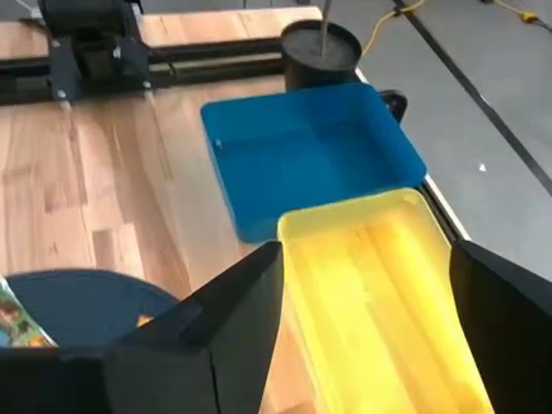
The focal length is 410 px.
[request] Point to a yellow bin, then give the depth in m.
[reply] (379,288), 0.494 m
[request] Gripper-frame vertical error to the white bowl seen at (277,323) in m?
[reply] not in frame
